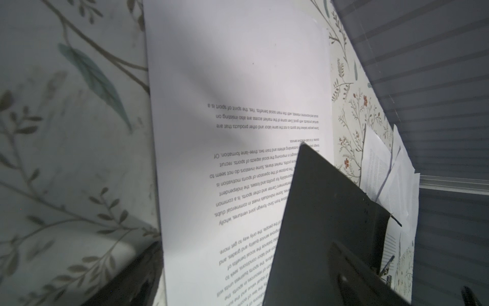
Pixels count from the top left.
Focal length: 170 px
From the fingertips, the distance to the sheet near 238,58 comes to 0.13 meters.
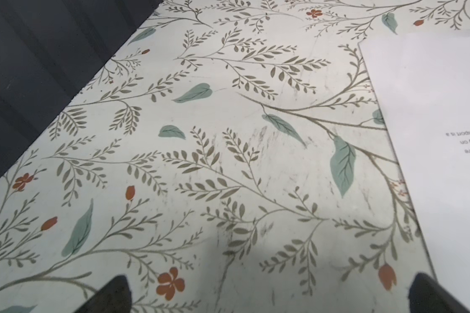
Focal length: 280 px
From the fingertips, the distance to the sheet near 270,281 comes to 0.05 meters.
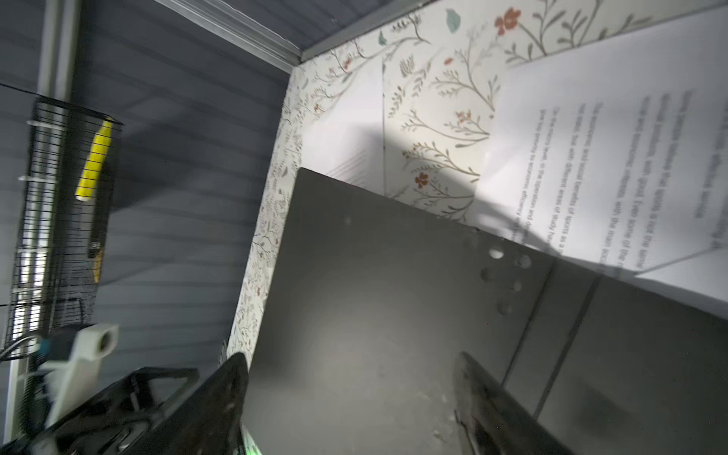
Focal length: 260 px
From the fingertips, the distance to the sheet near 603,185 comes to 0.16 meters.
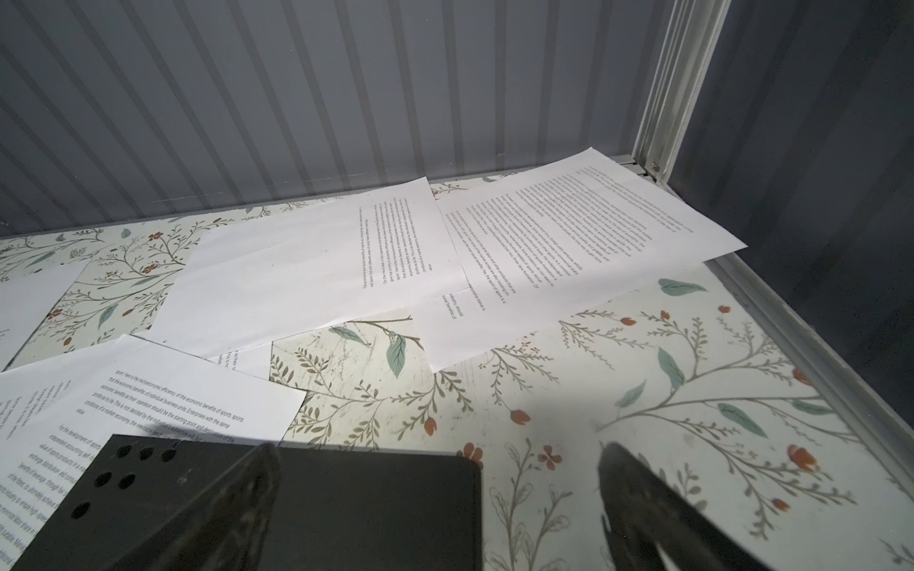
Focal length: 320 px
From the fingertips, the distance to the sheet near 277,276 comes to 0.29 meters.
